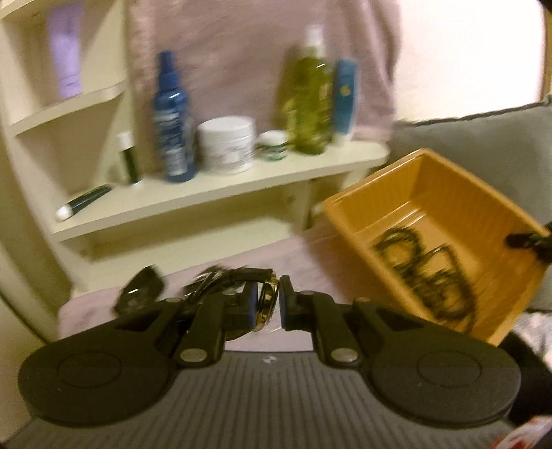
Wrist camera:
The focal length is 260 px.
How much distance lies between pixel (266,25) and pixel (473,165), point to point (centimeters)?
37.8
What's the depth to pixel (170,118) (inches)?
9.7
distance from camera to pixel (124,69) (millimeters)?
237
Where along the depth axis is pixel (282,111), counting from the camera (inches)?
13.6
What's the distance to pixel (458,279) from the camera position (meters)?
0.254
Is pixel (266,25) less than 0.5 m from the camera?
Yes
